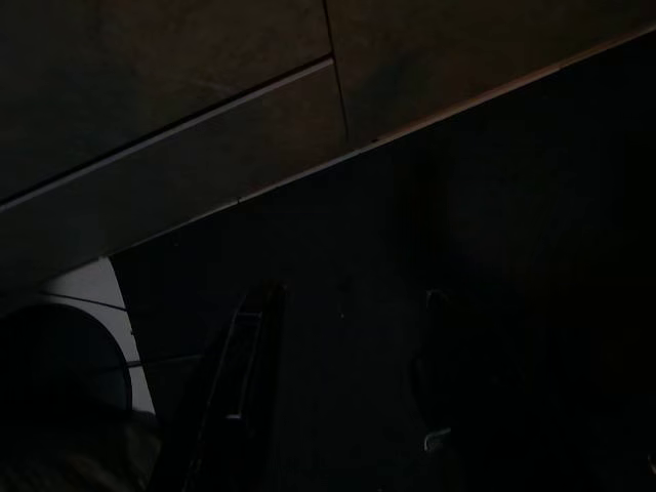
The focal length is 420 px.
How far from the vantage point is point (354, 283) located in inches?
27.56

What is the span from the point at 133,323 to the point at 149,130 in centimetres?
46.8

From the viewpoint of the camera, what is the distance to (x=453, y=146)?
702mm

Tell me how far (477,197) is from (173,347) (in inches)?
22.79

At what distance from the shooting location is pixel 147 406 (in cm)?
72.6

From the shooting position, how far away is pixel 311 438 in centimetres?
68.5

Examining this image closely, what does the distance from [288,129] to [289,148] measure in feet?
0.178

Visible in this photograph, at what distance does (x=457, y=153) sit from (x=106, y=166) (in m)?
0.526

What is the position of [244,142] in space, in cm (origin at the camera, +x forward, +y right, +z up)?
(48.2, -10.0, 11.7)

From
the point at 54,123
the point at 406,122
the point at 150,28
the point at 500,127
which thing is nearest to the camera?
the point at 150,28

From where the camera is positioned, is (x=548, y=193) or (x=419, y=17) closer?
(x=419, y=17)

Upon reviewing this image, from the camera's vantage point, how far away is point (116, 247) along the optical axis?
2.281 feet

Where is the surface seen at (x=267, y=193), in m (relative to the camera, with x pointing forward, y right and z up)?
(0.728, -0.112, 0.089)

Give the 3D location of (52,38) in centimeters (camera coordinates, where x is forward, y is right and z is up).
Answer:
(25.9, -17.3, 12.8)

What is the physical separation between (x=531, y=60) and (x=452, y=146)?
174 millimetres

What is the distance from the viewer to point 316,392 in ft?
2.265

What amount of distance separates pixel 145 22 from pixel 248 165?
11.22 inches

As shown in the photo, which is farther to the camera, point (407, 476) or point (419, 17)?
point (407, 476)

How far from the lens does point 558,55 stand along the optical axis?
58.5 centimetres

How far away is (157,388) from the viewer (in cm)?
72.6

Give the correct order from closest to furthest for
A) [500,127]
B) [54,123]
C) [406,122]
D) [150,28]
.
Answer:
[150,28] < [54,123] < [406,122] < [500,127]

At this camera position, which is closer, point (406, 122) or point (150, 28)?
point (150, 28)

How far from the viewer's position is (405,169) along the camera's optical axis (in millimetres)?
707
